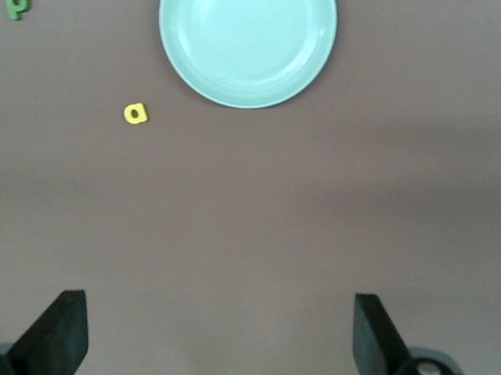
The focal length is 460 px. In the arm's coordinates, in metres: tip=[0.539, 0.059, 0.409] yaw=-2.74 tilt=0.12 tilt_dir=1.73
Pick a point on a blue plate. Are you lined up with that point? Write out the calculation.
Blue plate: at (247, 1)
Where the gripper would land: (251, 109)
Gap right in the image ~ -0.003 m
Gap up in the image ~ 0.128 m
Image right, in the arm's axes = (cos(yaw), sin(yaw)) = (cos(-2.74), sin(-2.74)) = (-0.920, -0.391)
Image up, in the arm's axes = (-sin(yaw), cos(yaw)) = (0.391, -0.920)
Move = gap right * image right + gap up * image up = -0.003 * (-0.920, -0.391) + 0.128 * (0.391, -0.920) = (0.053, -0.117) m
Target = tip + move = (0.539, 0.059) + (0.053, -0.117) = (0.592, -0.058) m
Length of the move = sqrt(0.053**2 + (-0.117)**2) = 0.128 m
Lined up (within 0.02 m)? 0.128 >= 0.02, so no
